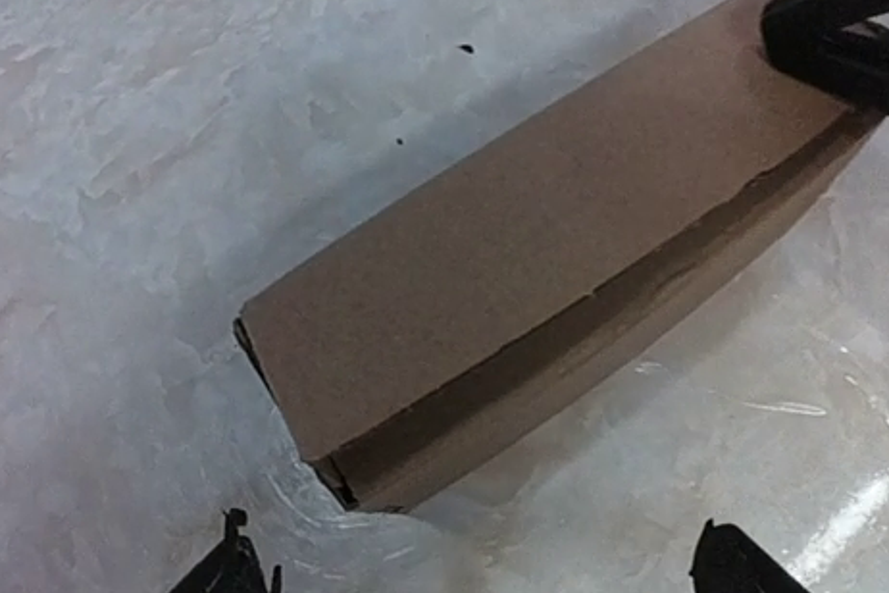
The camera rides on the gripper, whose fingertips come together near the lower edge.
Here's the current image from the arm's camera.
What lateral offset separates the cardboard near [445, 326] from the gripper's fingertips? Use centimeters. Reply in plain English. From here, 0.6 centimetres left.
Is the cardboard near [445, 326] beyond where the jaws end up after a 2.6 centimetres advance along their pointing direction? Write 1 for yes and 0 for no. 1
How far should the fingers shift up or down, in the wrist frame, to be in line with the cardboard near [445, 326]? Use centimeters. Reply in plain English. Nudge it 0.9 centimetres up.
